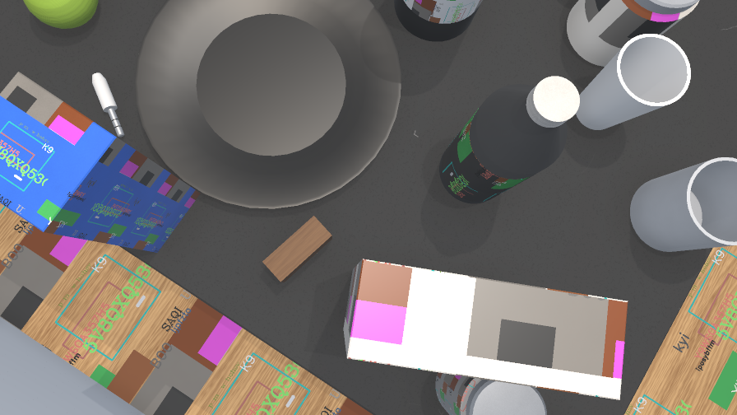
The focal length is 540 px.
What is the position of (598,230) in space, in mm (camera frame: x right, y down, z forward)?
(234, 24, 549)

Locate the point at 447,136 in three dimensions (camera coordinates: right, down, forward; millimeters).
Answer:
(82, -73, 554)

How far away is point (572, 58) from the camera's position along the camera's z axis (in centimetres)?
57.5

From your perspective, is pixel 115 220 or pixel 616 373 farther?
pixel 115 220

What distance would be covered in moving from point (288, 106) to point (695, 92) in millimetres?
433

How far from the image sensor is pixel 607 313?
0.322m

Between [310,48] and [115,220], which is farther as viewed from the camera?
[310,48]

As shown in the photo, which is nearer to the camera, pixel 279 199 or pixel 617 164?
pixel 279 199

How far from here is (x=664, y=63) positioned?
0.488 meters

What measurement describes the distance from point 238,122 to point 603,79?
349mm

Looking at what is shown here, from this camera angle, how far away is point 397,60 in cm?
54.3

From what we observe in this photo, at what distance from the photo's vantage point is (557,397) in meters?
0.523

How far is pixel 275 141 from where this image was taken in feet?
1.770

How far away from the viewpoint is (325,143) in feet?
1.770

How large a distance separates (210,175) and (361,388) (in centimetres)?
24.9

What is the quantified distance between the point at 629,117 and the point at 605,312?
0.832ft

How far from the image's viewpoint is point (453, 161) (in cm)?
48.3
